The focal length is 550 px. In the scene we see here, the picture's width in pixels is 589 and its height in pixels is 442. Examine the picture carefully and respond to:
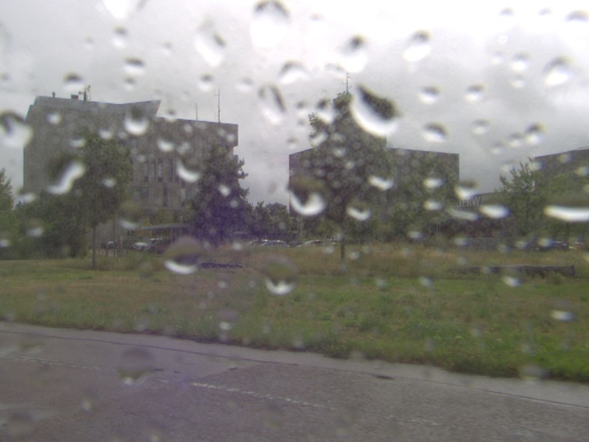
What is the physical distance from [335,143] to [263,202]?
37157 millimetres

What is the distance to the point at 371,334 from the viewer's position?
7.90 meters

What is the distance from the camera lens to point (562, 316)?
10025mm

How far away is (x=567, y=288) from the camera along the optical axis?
16.5 metres

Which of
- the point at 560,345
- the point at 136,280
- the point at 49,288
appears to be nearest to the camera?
the point at 560,345

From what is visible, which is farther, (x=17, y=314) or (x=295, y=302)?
(x=295, y=302)

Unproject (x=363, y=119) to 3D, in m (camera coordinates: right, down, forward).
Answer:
(2.56, -3.72, 21.61)

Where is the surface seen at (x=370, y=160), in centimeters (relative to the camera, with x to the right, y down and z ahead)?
(287, -223, 2190)

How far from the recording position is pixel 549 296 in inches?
562

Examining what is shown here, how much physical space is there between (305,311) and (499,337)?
376cm

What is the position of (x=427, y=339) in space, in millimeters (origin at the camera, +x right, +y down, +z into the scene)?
(1698, 1473, 7374)

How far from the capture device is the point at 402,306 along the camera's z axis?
38.6ft

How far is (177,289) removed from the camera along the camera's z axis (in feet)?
48.9

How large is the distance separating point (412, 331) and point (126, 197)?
862 inches

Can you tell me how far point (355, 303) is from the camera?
12215 millimetres

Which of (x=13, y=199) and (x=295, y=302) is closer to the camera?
(x=295, y=302)

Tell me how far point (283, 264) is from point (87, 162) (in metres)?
11.1

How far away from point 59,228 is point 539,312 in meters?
46.0

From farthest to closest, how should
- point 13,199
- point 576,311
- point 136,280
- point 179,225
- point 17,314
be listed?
1. point 179,225
2. point 13,199
3. point 136,280
4. point 576,311
5. point 17,314

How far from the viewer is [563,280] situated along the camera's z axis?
58.9 feet

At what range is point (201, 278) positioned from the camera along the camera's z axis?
18.6 meters

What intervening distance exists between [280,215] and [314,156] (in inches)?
2113

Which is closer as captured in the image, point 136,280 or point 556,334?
point 556,334
